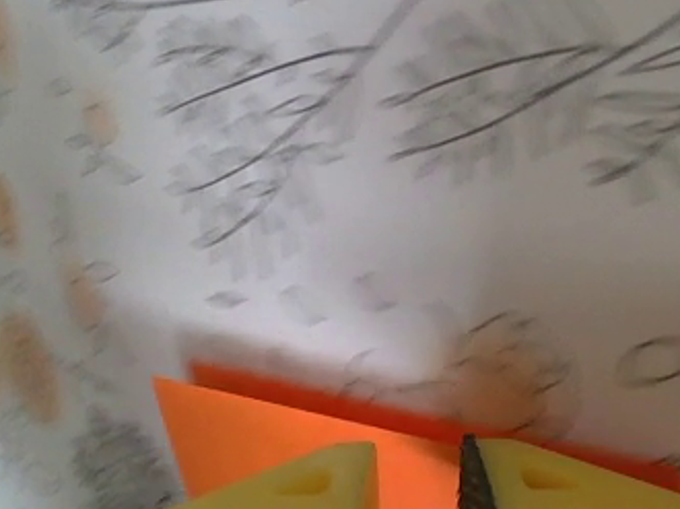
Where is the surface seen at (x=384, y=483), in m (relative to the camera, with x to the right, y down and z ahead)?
(0.007, 0.032, 0.117)

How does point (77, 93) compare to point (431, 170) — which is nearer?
point (431, 170)

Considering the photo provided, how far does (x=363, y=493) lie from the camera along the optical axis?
0.080 m

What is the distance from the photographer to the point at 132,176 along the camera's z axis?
14.6 centimetres

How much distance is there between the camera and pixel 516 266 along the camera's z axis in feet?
0.295

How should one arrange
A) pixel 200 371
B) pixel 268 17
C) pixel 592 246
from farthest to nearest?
pixel 200 371 > pixel 268 17 > pixel 592 246

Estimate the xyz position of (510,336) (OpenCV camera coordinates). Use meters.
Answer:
(0.020, 0.009, 0.094)

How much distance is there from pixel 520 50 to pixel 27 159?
126 millimetres

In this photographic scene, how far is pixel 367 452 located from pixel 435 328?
20 millimetres

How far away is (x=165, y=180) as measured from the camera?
0.138m

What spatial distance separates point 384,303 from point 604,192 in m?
0.037

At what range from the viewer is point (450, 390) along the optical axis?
103 millimetres

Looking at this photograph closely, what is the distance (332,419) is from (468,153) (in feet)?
0.164

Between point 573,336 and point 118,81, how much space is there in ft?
0.301

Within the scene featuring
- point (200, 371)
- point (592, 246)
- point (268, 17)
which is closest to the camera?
point (592, 246)

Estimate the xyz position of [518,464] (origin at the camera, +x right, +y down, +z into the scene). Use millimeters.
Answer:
(18, 21, 83)

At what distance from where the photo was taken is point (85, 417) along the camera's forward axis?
0.188 meters

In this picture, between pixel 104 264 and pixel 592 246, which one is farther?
pixel 104 264

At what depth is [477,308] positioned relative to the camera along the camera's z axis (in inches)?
3.77

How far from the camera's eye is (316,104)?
0.348 ft

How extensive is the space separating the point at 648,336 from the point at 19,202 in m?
0.146

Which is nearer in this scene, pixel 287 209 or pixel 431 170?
pixel 431 170

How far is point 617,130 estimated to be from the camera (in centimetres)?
7.6
